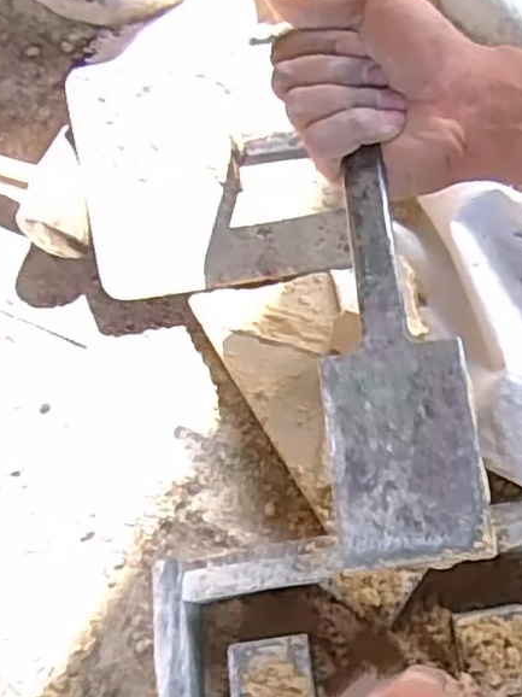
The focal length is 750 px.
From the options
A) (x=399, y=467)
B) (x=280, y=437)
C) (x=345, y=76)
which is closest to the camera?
(x=399, y=467)

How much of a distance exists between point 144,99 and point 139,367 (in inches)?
7.52

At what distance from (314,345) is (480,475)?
243 mm

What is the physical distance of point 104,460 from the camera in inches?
21.57

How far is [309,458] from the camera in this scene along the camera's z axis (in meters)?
0.510

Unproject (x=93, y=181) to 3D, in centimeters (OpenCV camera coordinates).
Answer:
(-11.5, -11.9, 56.7)

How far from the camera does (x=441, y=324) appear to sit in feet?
1.725

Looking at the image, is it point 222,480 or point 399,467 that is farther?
point 222,480

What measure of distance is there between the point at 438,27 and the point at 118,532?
14.75 inches

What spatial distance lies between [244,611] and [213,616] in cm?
1.6

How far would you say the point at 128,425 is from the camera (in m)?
0.555

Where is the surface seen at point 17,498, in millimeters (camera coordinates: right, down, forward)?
(-161, 104, 547)

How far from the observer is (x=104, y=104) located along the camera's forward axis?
55.9 centimetres

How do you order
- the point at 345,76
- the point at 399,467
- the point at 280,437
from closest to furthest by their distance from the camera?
the point at 399,467
the point at 345,76
the point at 280,437

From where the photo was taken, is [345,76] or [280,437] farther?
[280,437]

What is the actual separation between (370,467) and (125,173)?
1.091ft

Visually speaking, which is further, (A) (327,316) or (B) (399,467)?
(A) (327,316)

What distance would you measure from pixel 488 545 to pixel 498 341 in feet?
0.699

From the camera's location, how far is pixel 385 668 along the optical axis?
15.48 inches

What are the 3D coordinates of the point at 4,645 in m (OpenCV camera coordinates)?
(-0.159, 0.191, 0.511)

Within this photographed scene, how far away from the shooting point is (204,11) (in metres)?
0.638

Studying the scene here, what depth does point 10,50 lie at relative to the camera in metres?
0.680

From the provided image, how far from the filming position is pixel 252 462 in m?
0.537
